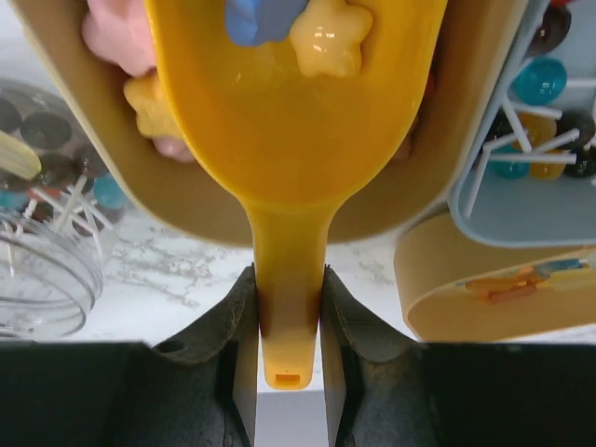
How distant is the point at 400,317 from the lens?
0.302 metres

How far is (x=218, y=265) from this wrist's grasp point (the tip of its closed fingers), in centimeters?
9.3

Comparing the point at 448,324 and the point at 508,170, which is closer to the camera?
the point at 508,170

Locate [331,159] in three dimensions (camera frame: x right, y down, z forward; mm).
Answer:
(9, -17, 97)

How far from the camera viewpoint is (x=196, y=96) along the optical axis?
0.088 m

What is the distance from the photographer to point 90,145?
0.464 feet

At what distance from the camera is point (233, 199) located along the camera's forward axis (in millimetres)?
140

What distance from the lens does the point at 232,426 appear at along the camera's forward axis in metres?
0.072

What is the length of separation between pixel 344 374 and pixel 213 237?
0.257 feet

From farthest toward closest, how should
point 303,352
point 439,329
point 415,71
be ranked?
point 439,329, point 303,352, point 415,71

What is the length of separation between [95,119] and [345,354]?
82mm

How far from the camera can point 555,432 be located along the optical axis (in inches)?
1.16

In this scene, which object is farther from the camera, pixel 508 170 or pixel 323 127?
pixel 508 170

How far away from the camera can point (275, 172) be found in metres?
0.097

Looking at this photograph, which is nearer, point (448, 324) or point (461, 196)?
point (461, 196)

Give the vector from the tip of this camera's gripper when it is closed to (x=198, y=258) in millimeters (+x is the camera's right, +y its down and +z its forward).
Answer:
(-57, 0, 72)

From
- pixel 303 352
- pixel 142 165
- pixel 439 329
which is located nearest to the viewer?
pixel 142 165

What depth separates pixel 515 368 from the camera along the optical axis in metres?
0.033

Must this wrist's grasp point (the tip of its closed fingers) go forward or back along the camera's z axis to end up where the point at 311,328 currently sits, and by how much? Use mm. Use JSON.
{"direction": "back", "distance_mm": 21}

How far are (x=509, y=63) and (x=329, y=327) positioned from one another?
7.5cm

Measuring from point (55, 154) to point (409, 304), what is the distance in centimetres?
16.9

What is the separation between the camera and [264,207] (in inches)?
3.89

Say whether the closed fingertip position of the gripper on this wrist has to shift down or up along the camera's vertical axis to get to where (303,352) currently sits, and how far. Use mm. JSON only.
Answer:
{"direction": "down", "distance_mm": 26}

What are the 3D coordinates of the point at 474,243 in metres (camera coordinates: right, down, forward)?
(0.081, 0.009, 0.166)

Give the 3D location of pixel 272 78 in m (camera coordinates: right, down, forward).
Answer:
(-0.006, -0.038, 0.096)

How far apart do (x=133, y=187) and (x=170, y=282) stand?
0.484 feet

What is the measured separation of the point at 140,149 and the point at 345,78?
2.56 inches
